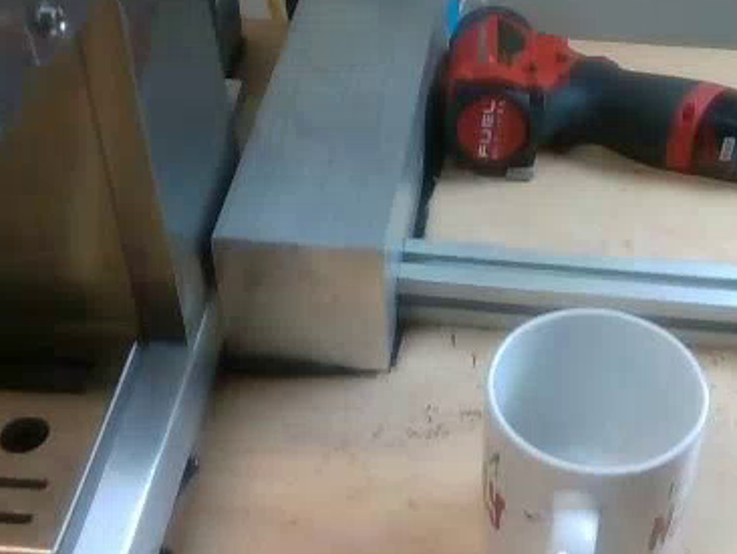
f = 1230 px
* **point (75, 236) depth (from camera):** 50.0 cm.
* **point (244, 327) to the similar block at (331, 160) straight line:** 8.8 cm.
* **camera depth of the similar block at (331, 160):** 57.9 cm.
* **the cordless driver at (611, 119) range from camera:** 69.0 cm.
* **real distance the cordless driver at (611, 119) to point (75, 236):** 32.5 cm.
